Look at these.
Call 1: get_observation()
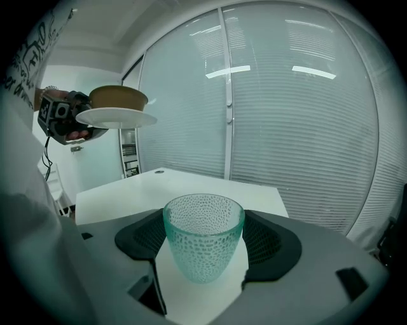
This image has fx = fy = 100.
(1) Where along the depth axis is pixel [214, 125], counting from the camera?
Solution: 22.8 inches
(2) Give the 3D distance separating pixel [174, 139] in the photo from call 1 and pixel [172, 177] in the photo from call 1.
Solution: 13.6 inches
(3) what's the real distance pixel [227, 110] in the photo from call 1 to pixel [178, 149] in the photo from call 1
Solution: 18.2 inches
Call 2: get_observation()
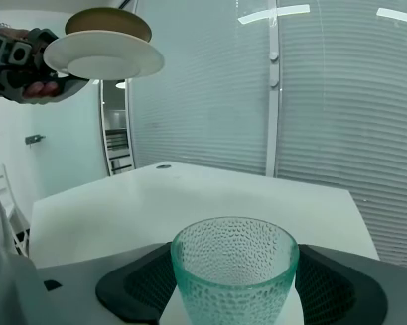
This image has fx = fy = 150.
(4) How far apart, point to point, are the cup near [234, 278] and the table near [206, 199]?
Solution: 10.1 inches
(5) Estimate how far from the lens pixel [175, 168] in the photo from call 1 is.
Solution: 31.4 inches
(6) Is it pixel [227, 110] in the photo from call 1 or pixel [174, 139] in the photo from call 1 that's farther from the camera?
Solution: pixel [174, 139] in the photo from call 1
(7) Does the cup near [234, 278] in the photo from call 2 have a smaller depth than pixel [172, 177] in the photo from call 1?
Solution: yes
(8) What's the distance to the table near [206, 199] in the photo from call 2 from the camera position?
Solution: 14.0 inches
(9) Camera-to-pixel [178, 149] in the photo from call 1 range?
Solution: 29.4 inches
